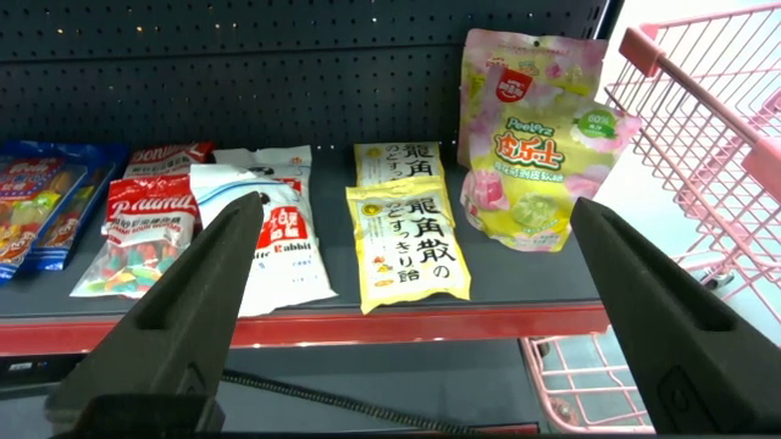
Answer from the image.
The white packet at pixel 288,276 is the destination. Which way should the yellow packet at pixel 410,257 be pushed: left or right?
Answer:
Left
Is the yellow packet at pixel 410,257 less broad than 2 in? Reply YES or NO.
Answer:
NO
